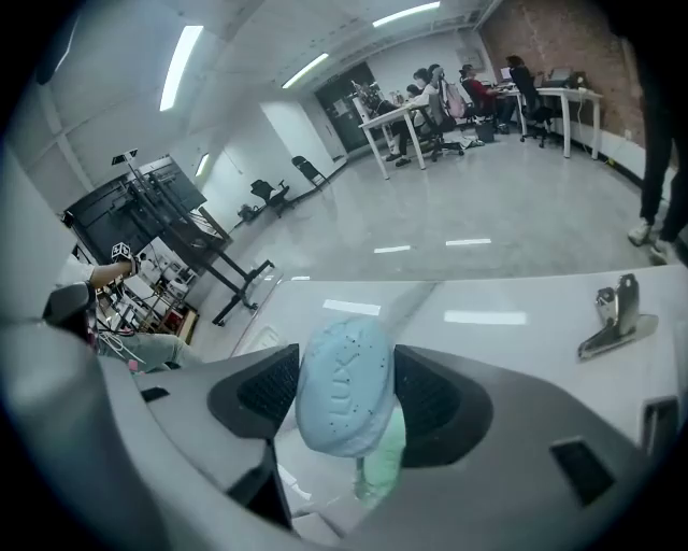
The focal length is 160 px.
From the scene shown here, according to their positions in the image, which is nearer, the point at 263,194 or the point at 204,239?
the point at 204,239

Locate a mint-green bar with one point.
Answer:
(384, 457)

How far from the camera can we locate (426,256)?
82.4 cm

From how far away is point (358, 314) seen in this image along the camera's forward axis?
0.837 ft

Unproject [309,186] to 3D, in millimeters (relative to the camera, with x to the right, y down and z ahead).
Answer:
(-886, -1938, 3496)

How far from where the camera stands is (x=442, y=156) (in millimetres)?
1775

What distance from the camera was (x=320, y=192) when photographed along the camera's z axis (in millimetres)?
3268

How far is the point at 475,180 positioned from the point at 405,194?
2.139 ft

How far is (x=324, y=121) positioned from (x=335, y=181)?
8.646 ft

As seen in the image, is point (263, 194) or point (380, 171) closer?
point (380, 171)

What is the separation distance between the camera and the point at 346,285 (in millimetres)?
312

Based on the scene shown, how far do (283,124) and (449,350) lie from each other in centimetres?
446.3

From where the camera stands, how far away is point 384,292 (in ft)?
0.864

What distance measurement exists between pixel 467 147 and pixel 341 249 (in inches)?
94.48

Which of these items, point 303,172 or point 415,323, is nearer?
point 415,323

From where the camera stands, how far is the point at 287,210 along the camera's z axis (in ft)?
12.157

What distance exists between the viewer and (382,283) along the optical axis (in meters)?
0.276

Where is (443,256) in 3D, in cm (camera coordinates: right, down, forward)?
(49.7, -6.8, 76.6)
